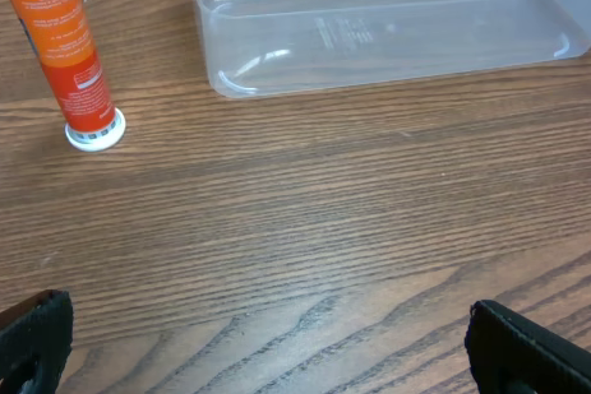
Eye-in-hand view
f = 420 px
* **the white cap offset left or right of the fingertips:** 10 centimeters left
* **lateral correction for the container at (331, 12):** Right
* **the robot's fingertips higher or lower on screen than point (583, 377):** Higher
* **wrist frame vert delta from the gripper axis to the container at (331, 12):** 5 centimeters up
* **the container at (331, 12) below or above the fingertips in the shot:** Above
